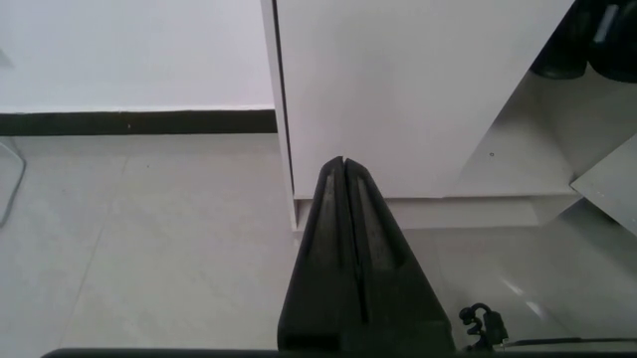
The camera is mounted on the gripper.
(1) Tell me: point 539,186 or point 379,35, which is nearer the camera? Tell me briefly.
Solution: Point 379,35, it seems.
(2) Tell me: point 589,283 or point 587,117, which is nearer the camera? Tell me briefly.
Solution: Point 587,117, it seems.
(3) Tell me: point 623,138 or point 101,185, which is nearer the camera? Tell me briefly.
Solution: Point 623,138, it seems.
